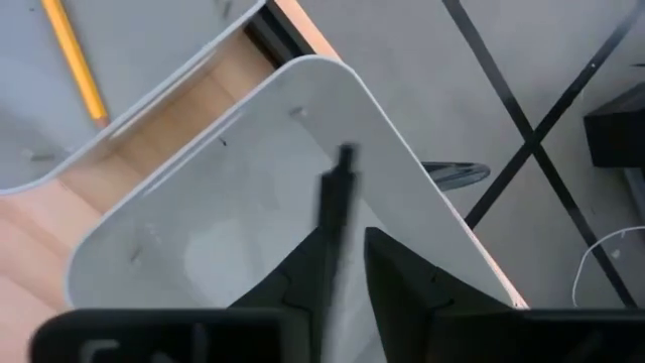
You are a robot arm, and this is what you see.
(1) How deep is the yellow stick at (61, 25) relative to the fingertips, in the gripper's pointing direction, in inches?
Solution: Still 3.2 inches.
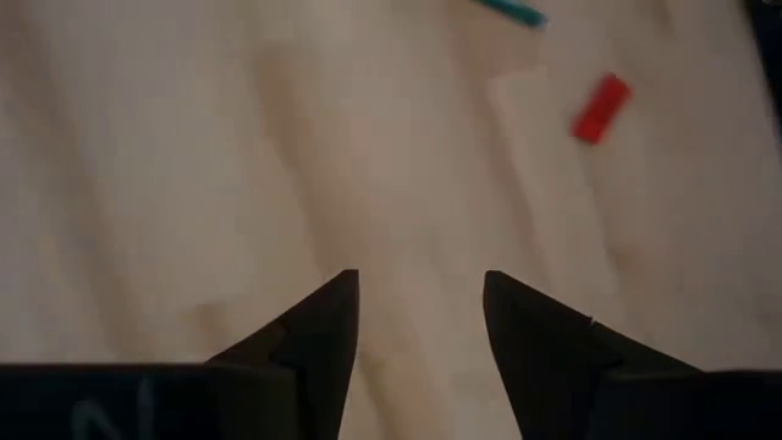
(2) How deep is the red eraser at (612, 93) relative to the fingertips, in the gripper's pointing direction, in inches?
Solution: Still 7.5 inches.
